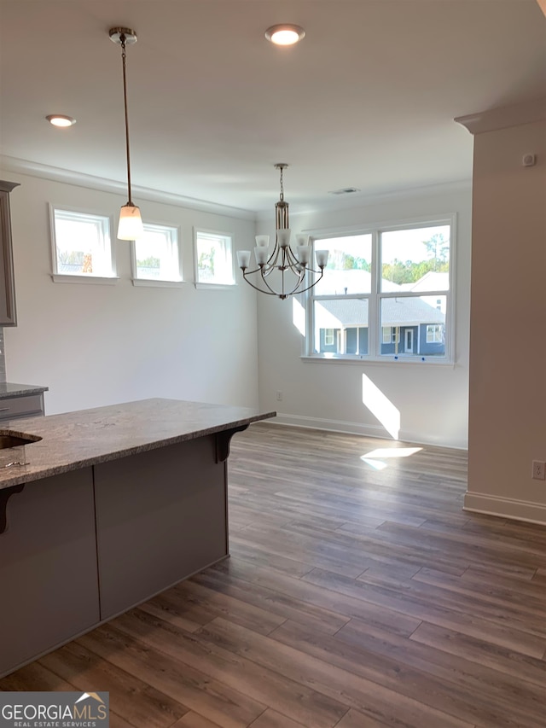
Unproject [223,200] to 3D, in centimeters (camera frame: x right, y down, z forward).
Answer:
(-55, -182, 582)

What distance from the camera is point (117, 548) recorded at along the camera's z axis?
2467 mm

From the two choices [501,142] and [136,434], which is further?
[501,142]

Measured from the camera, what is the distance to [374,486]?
4254 mm

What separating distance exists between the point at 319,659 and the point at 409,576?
0.86 metres

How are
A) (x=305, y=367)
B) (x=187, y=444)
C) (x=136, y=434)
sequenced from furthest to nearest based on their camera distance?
(x=305, y=367) → (x=187, y=444) → (x=136, y=434)

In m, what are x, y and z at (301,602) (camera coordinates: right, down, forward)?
(0.14, 1.16, 2.55)

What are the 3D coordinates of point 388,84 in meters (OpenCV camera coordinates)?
(0.63, -1.53, 2.86)

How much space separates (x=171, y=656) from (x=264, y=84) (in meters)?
2.84

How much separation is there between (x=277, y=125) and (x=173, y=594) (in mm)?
2928

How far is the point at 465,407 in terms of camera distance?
17.4ft

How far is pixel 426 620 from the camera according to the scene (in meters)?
2.38

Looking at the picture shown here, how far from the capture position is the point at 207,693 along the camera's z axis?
75.8 inches

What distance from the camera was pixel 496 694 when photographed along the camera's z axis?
190 centimetres

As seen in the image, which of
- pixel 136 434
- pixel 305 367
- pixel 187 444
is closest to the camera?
pixel 136 434

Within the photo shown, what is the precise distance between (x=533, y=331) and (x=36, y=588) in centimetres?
308

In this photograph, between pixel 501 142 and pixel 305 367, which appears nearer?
pixel 501 142

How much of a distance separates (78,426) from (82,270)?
2662 millimetres

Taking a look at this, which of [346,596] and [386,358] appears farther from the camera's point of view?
[386,358]

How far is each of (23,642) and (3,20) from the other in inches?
102

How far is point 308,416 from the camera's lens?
650 centimetres

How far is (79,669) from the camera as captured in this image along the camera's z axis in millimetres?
2062

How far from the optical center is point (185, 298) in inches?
225
